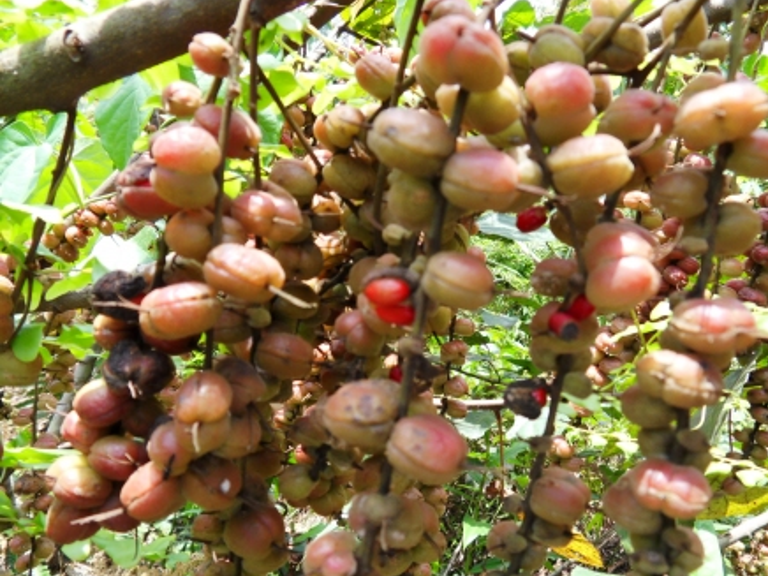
[request] What distance is there between the unripe green fruit at <411, 141> and the brown fruit at <363, 413>?
[reply] 6.5 centimetres
[request] I'd like the distance from the camera to the brown fruit at <363, 413>.
[reply] 26.5 centimetres
[request] Identify the one closer to the camera: pixel <169, 159> or the fruit stem at <41, 224>.
[reply] Pixel <169, 159>
[request] distance camera pixel <46, 92>
[reply] 34.1 centimetres
